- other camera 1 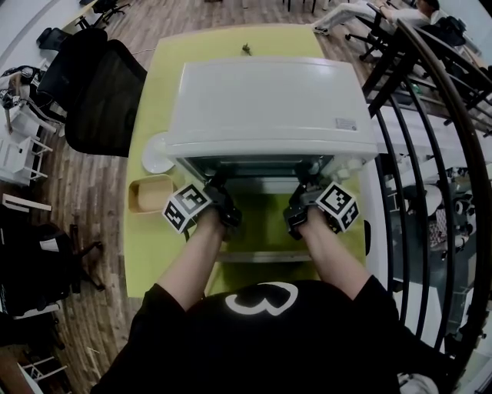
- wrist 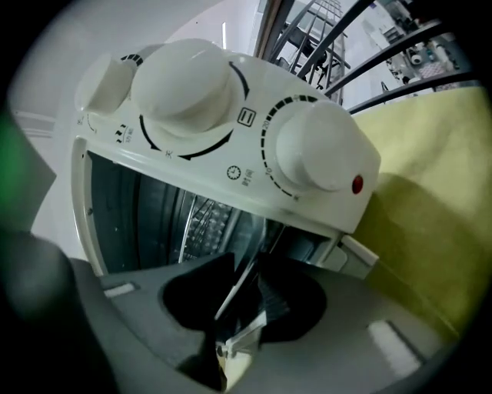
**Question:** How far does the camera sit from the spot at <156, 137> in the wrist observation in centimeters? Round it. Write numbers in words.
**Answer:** five centimetres

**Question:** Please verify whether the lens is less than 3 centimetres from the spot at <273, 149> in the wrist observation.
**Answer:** no

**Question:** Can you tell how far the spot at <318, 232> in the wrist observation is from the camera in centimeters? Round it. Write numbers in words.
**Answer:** seven centimetres

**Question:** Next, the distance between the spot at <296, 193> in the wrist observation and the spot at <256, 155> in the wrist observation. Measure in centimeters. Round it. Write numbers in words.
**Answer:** three centimetres

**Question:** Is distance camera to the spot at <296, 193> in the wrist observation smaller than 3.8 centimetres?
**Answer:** no

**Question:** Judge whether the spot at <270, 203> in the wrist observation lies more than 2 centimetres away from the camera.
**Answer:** yes

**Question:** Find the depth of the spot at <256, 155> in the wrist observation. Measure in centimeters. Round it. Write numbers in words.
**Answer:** six centimetres

